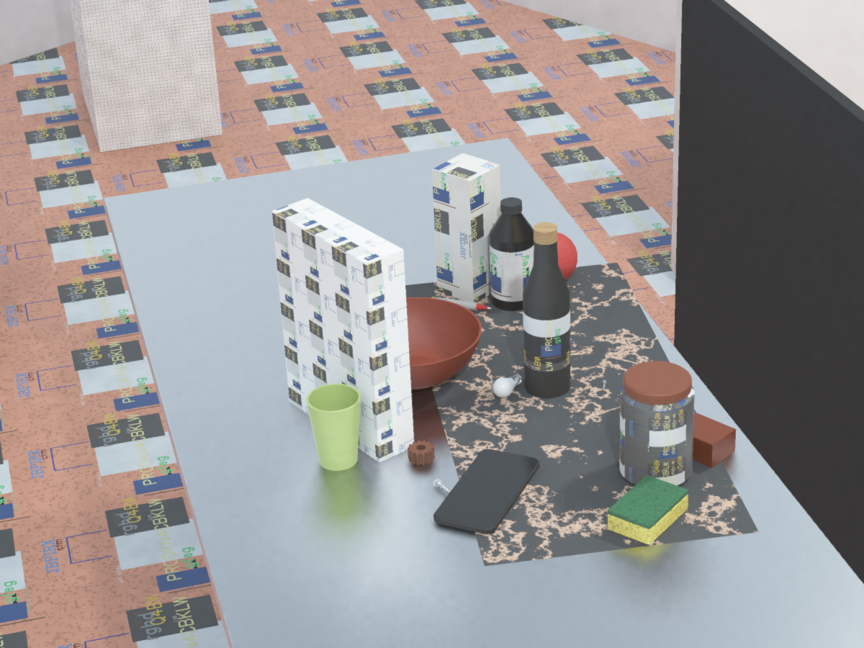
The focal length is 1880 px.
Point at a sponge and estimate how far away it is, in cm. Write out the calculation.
Position in the image: (647, 509)
Opposite edges: (630, 490), (666, 529)
Size in pixels = sqrt((666 - 630)^2 + (529 - 490)^2) = 53 px
Physical size: about 6.3 cm
Distance from the camera = focal length * physical size / size in pixels = 1880 * 6.3 / 53 = 223.5 cm
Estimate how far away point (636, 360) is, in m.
2.499
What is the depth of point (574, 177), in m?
4.877
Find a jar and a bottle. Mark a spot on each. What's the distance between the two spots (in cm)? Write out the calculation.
Jar: at (657, 423), depth: about 217.9 cm
Bottle: at (510, 255), depth: about 259.1 cm
Difference across the image: about 25.8 cm
Depth difference = 259.1 - 217.9 = 41.2 cm
Total distance = sqrt(difference across the image^2 + depth difference^2) = sqrt(25.8^2 + 41.2^2) = 48.6 cm
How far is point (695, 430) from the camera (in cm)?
228.1
